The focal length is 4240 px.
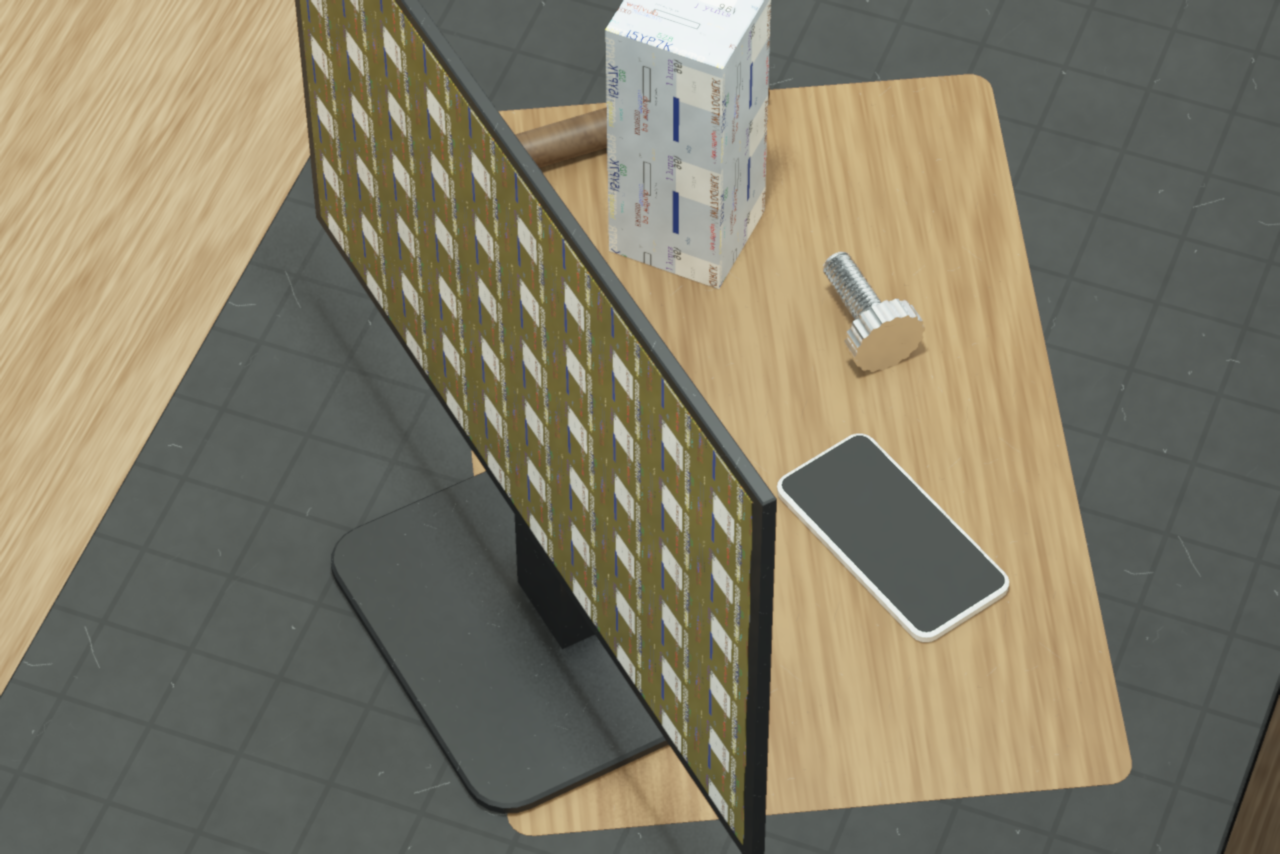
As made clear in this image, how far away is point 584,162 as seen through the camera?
268.5cm

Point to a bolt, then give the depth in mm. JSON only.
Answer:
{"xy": [875, 319], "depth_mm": 2547}

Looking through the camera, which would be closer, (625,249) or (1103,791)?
(1103,791)

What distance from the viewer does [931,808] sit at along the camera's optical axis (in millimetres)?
2387

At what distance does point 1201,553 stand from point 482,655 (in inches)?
16.87

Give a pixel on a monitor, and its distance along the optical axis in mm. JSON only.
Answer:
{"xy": [556, 441], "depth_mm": 2249}

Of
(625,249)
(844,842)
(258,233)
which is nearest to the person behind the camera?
(844,842)

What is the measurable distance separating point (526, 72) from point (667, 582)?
2.124 feet

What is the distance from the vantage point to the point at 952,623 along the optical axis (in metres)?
2.456

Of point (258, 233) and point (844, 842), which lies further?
point (258, 233)

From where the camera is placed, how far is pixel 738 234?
8.592 feet

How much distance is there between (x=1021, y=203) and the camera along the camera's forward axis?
8.736 ft

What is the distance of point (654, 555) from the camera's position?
7.125ft

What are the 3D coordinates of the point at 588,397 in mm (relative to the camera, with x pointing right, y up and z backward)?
(-26, 15, -2166)

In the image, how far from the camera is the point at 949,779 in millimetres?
2398

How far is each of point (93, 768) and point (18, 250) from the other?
1200 mm

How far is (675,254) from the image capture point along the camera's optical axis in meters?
2.612

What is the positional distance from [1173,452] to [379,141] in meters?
0.538

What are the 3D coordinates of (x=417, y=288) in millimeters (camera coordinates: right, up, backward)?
(-125, 78, -2377)
